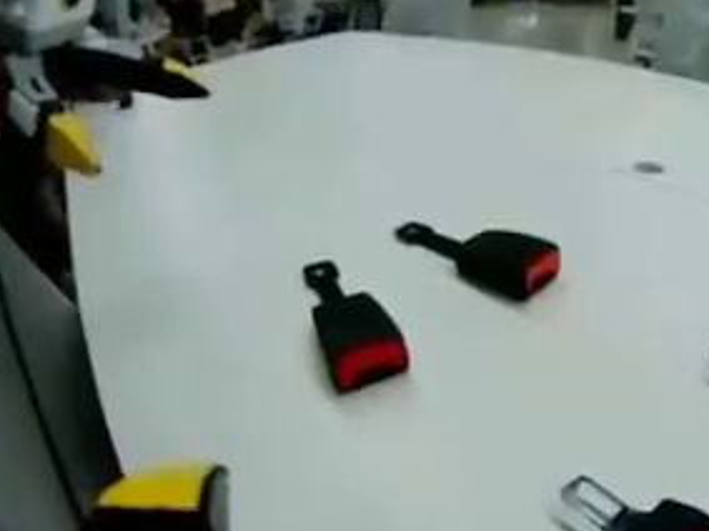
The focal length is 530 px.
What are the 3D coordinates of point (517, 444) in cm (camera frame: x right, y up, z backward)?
(8.4, -9.9, -26.7)

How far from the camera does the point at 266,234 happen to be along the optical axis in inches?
20.64

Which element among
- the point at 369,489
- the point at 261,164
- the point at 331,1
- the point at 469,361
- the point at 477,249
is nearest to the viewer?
the point at 369,489

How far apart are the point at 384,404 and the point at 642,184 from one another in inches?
15.98

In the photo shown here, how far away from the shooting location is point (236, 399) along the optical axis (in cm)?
33.3

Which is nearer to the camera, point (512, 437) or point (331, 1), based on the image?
point (512, 437)

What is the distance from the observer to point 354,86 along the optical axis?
1056 millimetres

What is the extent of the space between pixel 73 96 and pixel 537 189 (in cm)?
46.4

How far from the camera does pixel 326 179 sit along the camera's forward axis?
0.626 m

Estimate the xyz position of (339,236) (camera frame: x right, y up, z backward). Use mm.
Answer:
(-14, 27, -500)

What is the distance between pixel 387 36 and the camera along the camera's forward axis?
174.6 cm

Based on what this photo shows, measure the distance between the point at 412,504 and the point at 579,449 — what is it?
0.095m

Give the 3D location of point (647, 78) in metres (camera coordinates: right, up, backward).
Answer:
(0.617, 0.413, -0.968)

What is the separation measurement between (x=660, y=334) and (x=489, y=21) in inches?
240.79

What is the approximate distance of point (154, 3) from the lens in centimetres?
499.0

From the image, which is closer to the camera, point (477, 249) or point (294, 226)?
point (477, 249)

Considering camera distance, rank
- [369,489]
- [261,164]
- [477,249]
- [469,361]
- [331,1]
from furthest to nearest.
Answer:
1. [331,1]
2. [261,164]
3. [477,249]
4. [469,361]
5. [369,489]

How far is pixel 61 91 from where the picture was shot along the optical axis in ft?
1.176

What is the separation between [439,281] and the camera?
1.348ft

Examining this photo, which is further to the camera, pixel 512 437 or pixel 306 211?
pixel 306 211

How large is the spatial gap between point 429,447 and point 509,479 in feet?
0.159

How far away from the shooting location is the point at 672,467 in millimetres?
226

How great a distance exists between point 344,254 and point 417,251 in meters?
0.064
